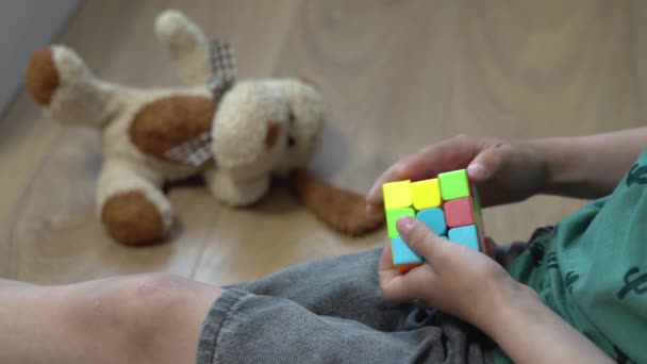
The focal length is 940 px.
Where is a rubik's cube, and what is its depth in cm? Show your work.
Location: (435, 213)
Edge pixels: (386, 216), (480, 210)
Size in the image = √((480 − 386)² + (216 − 210)²) = 94 px
True size ≈ 5.9 cm
Distance = focal length × true size / size in the image = 940 × 5.9 / 94 = 59.0 cm
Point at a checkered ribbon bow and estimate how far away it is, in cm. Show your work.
Location: (217, 91)
Edge pixels: (187, 164), (228, 45)
Size in the image = √((228 − 187)² + (164 − 45)²) = 126 px
True size ≈ 11.1 cm
Distance = focal length × true size / size in the image = 940 × 11.1 / 126 = 82.8 cm
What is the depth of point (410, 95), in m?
0.951
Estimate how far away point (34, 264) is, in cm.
80.6
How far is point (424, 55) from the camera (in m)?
0.999
